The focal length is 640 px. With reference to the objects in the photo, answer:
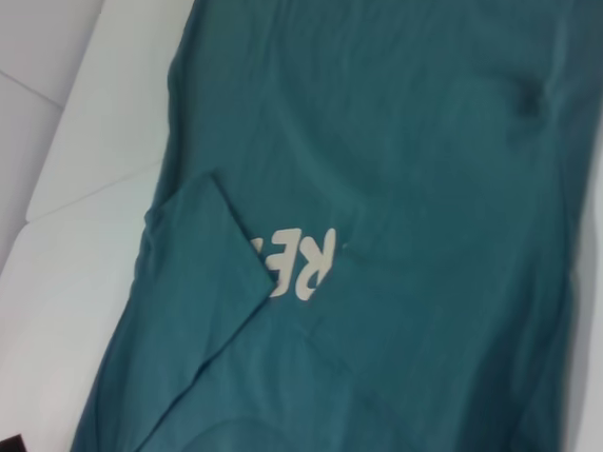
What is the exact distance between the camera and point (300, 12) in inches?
23.67

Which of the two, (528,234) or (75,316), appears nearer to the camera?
(528,234)

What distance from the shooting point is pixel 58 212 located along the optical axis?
0.847m

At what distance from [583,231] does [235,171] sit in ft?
1.076

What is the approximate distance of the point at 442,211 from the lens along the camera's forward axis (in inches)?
14.64

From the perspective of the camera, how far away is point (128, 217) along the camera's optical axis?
689 mm

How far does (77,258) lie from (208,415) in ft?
1.190

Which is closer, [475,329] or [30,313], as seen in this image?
[475,329]

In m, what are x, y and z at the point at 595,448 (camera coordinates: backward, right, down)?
(-0.260, 0.119, 0.091)

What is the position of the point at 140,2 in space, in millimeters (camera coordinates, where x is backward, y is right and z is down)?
(-976, -241, -336)

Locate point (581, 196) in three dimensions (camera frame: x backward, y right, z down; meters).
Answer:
(-0.309, 0.135, -0.014)

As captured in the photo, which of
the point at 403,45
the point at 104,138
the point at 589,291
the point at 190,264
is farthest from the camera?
the point at 104,138

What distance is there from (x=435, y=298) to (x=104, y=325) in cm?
38.4

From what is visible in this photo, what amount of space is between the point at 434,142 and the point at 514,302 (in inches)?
5.04

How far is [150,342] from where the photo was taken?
1.767 ft

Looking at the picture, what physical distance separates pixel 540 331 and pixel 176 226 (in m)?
0.377

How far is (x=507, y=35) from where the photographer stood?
394 millimetres

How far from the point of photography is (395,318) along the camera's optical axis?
1.189ft

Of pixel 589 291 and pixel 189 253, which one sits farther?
pixel 189 253

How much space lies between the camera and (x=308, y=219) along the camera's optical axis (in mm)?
461

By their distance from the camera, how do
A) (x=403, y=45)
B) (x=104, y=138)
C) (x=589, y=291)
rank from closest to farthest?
1. (x=589, y=291)
2. (x=403, y=45)
3. (x=104, y=138)

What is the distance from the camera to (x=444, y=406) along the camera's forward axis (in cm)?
31.5

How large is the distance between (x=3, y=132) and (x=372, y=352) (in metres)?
0.801
